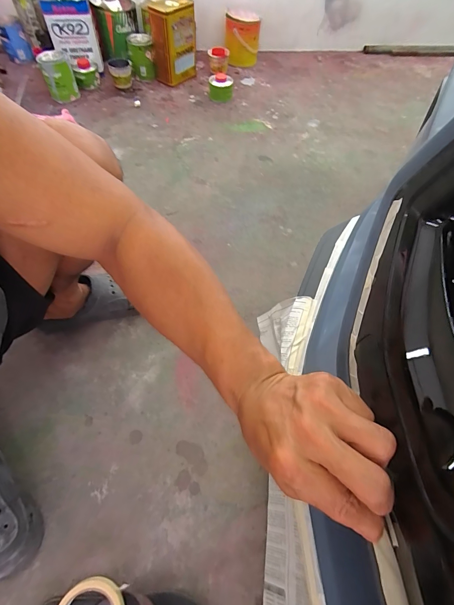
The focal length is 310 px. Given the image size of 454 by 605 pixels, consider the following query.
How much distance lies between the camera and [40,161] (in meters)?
0.23

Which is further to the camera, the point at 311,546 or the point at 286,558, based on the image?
the point at 286,558

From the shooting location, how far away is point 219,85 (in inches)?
48.24

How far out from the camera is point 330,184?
3.330 ft

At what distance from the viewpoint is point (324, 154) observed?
110.8cm

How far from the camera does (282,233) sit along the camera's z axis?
0.90 metres

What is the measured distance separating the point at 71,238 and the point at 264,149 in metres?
1.03

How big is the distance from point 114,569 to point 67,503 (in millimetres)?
132

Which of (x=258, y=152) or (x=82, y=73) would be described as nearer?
(x=258, y=152)

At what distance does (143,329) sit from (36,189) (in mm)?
524

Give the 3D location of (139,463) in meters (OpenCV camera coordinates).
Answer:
(-0.164, 0.302, 0.579)

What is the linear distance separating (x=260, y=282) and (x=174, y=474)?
0.48 meters

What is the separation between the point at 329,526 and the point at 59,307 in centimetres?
59.3

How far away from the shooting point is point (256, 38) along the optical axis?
1.31 m

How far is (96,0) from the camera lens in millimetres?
1207

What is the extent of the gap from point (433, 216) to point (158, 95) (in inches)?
54.40

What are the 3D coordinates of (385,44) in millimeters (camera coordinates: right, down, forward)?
(798, -1304, 1563)

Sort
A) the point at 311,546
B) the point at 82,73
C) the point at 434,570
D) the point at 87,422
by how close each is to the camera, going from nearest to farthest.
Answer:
the point at 434,570
the point at 311,546
the point at 87,422
the point at 82,73

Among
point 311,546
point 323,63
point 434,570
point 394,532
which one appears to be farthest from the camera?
point 323,63

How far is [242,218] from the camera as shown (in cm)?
91.5

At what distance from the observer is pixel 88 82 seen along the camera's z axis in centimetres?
125.0

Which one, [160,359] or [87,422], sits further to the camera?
[160,359]

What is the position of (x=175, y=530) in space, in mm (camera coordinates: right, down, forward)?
(-88, 391, 531)
